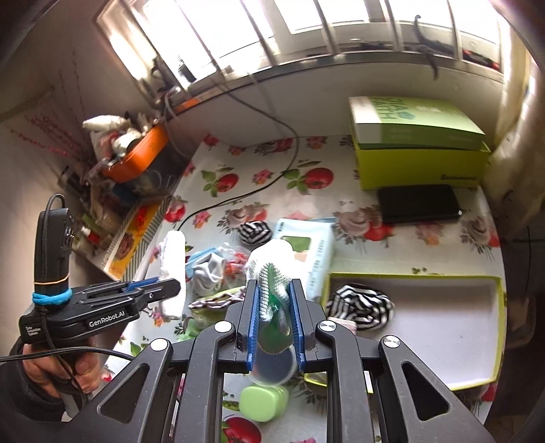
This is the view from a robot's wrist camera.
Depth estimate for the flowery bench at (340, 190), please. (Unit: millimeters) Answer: 394
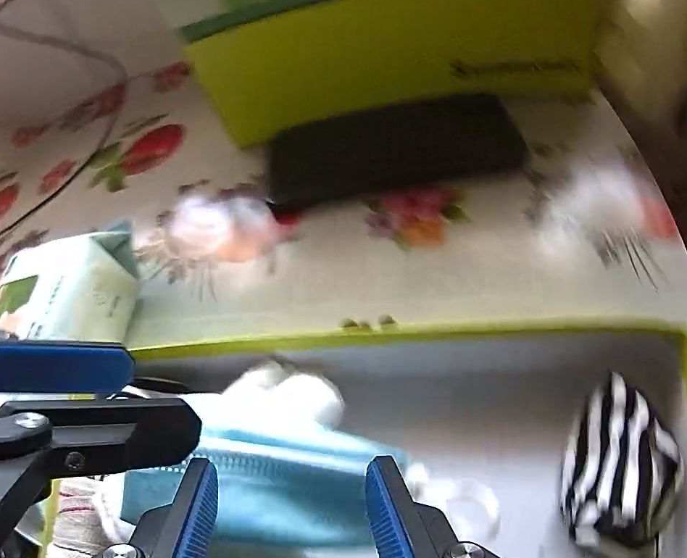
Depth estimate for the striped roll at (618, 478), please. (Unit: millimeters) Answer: 121
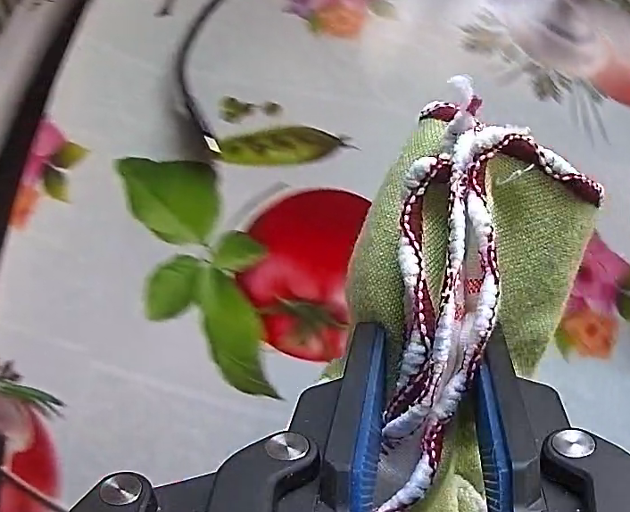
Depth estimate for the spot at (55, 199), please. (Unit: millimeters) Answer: 214
